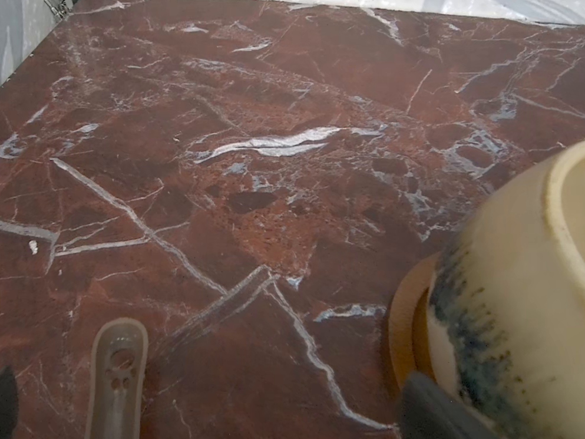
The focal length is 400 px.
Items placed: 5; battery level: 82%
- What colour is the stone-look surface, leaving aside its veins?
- It is a dark reddish brown.
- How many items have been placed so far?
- 5 items
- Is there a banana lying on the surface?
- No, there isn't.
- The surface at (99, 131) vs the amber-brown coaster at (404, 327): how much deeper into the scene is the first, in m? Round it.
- 0.06m.
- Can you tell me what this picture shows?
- A veined, marble-like surface with a cream and blue ceramic vessel on a round brown base at the right and a pale, see-through plastic piece at the lower left.
